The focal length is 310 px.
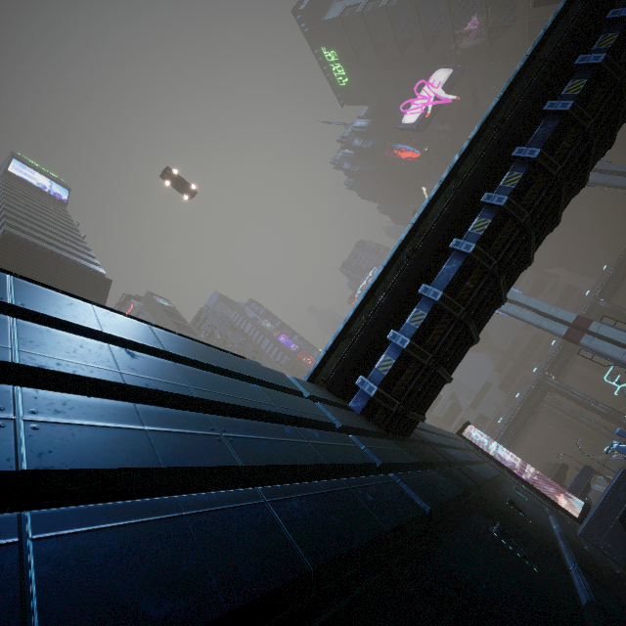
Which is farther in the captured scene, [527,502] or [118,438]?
[527,502]

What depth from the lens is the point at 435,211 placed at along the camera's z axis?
8211mm

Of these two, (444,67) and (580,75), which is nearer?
(580,75)

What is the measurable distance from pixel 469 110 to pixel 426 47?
19.6m

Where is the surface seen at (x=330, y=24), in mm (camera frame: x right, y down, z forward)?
(3664, -61661, 67000)

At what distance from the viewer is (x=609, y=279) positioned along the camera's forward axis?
46250 millimetres

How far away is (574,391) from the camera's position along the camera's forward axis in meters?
43.9

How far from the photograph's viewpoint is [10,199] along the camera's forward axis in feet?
128

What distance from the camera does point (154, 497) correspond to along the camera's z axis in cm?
201

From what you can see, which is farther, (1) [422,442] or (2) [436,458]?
(1) [422,442]

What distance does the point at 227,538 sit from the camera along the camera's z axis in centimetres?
187

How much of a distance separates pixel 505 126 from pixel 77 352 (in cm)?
983

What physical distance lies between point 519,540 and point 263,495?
794 cm

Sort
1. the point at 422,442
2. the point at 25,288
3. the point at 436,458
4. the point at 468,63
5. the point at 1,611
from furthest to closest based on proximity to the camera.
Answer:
the point at 468,63, the point at 422,442, the point at 436,458, the point at 25,288, the point at 1,611

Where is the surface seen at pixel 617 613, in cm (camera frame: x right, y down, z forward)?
(564, 557, 579)

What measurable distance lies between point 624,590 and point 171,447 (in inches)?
507

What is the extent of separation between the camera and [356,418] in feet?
23.3

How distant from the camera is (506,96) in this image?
7914mm

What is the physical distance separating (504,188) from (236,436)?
8.08 meters

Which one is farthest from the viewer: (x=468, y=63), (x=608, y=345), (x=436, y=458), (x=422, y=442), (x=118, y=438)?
(x=468, y=63)

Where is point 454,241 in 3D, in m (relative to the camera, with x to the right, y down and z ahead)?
(3.39, -1.73, 7.51)

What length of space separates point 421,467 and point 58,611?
718cm

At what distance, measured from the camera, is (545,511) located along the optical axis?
16766 mm
